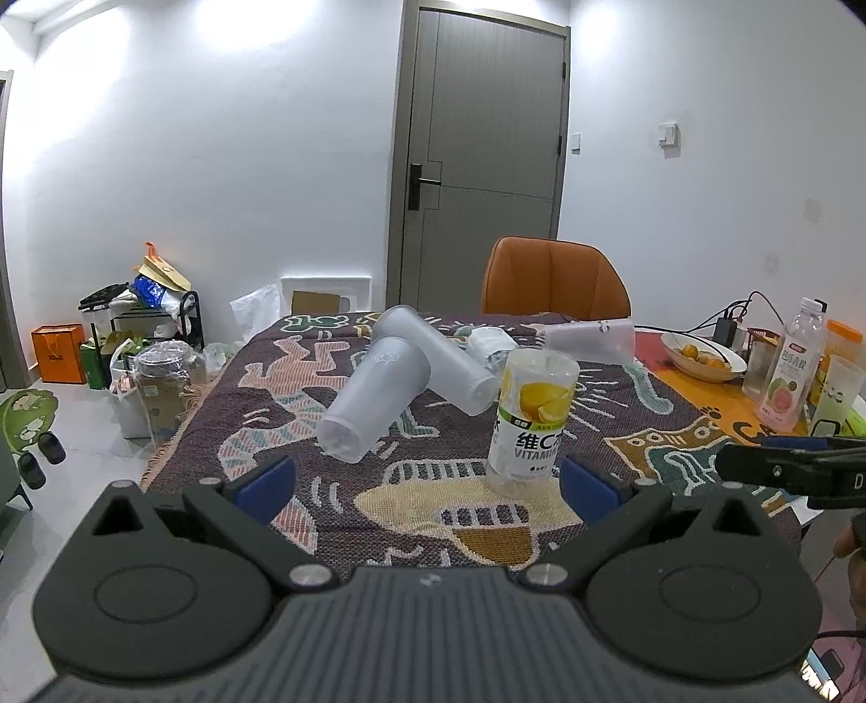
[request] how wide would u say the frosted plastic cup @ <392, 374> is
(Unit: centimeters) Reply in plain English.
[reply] To fit around the frosted plastic cup @ <392, 374>, the fingers should spread 6.5 centimeters.
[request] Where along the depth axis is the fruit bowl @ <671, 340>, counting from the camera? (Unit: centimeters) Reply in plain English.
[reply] The estimated depth of the fruit bowl @ <671, 340> from the camera is 74.6 centimeters.
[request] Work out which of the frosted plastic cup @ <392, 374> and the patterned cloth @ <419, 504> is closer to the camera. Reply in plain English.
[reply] Between the frosted plastic cup @ <392, 374> and the patterned cloth @ <419, 504>, the one more in the foreground is the patterned cloth.
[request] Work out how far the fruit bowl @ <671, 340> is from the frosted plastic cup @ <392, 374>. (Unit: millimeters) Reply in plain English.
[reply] A string stretched from the fruit bowl @ <671, 340> to the frosted plastic cup @ <392, 374> would measure 643 millimeters.
